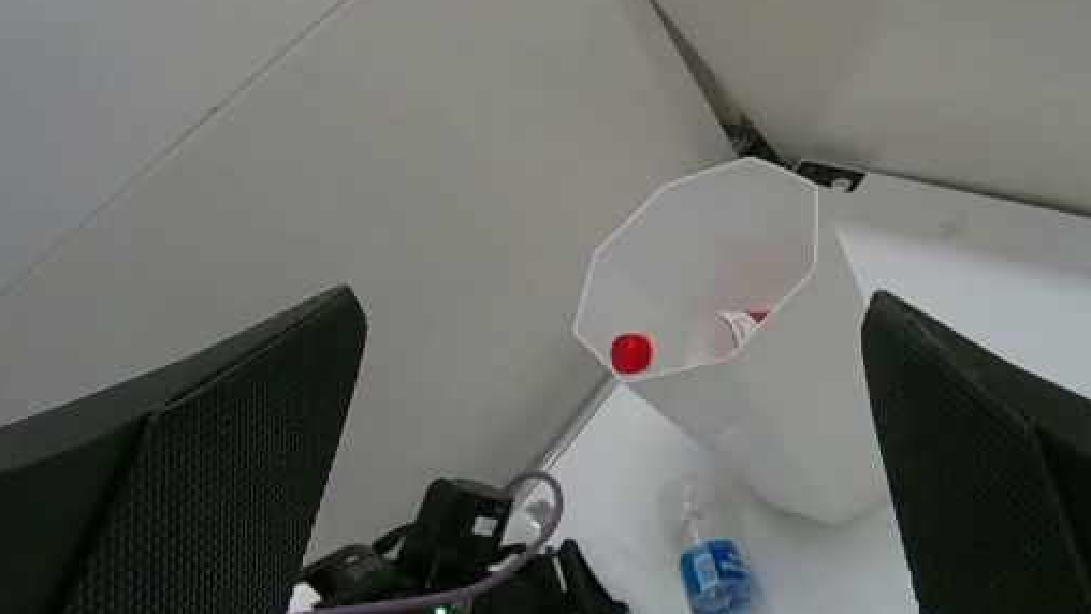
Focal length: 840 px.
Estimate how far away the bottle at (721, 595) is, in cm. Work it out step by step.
True span: about 5.6 cm
Edge pixels: (691, 604), (753, 586)
Apparent span = sqrt((753 - 691)^2 + (604 - 586)^2) = 65 px
Distance = focal length * true span / apparent span = 840 * 5.6 / 65 = 72.4 cm
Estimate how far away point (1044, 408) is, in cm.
9.1
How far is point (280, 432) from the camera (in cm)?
11.7
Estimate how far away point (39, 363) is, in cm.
71.9
